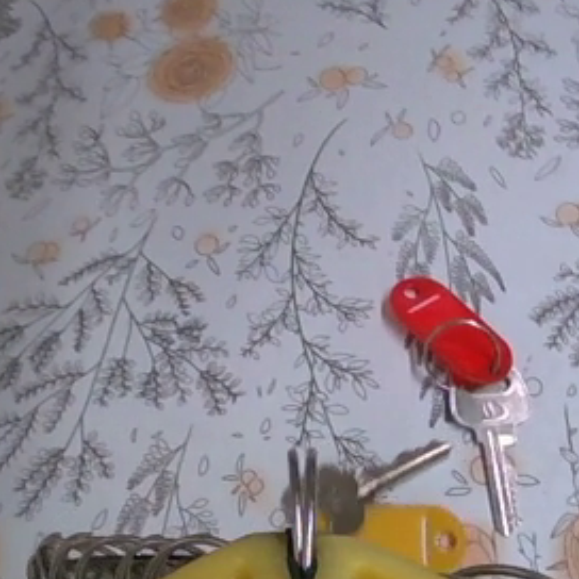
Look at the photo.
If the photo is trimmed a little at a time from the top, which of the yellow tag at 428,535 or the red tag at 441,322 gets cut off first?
the red tag
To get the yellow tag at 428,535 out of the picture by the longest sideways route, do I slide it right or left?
left
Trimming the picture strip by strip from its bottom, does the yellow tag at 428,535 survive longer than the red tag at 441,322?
no
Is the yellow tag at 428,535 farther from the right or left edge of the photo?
left
